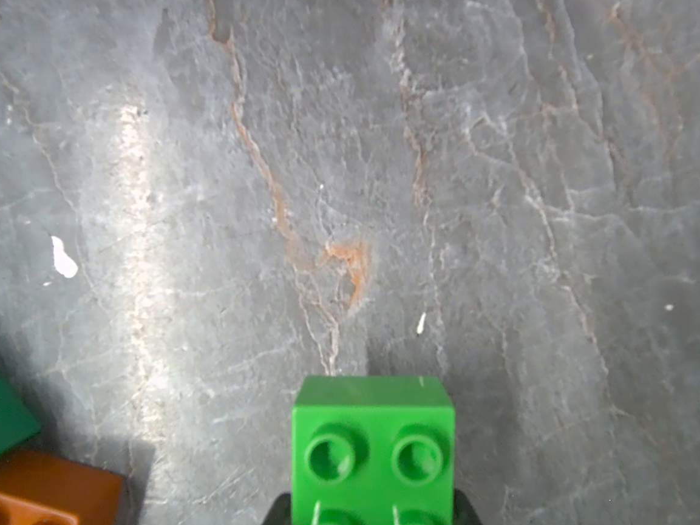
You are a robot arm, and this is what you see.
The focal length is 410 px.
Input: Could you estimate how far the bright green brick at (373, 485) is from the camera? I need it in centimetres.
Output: I'd say 7.6 centimetres.
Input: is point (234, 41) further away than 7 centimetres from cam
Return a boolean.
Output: true
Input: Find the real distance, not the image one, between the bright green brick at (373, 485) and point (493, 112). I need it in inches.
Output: About 3.7 inches.
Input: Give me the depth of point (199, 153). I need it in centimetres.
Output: Its depth is about 11.9 centimetres.
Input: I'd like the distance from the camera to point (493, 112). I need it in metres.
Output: Its depth is about 0.114 metres.
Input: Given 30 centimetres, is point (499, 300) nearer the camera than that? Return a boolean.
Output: true
